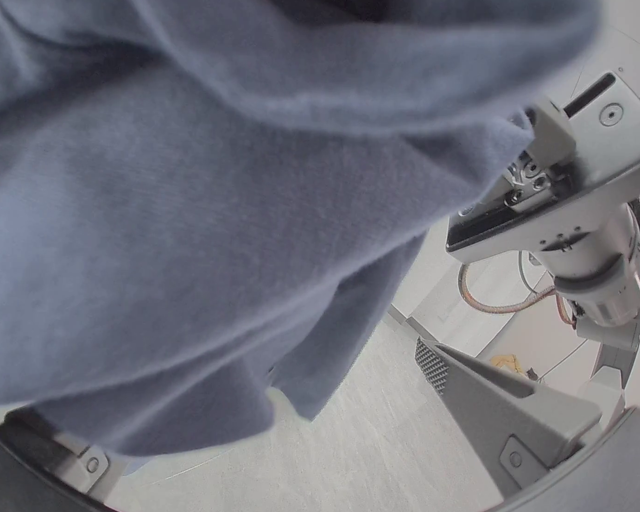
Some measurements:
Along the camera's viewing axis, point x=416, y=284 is 2.186 m out.
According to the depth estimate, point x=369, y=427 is 0.827 m from the camera.
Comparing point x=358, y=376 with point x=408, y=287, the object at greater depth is point x=408, y=287.
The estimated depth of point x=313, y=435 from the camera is 0.650 m.
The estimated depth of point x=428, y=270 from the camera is 2.112 m.
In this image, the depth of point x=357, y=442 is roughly 0.724 m.
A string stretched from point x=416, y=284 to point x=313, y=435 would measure 1.803 m.
